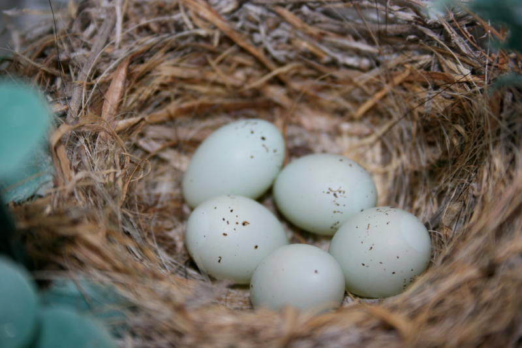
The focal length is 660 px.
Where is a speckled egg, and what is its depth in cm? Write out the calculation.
Pixel: (231, 237)
Edge pixels: (186, 242), (284, 230)
Apparent size = sqrt((284 - 186)^2 + (242 - 230)^2) = 99 px
True size ≈ 1.7 cm
Depth = focal length * true size / apparent size = 660 * 1.7 / 99 = 11.3 cm
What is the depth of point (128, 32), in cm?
12.8
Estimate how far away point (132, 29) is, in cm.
12.8
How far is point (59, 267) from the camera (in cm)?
9.7
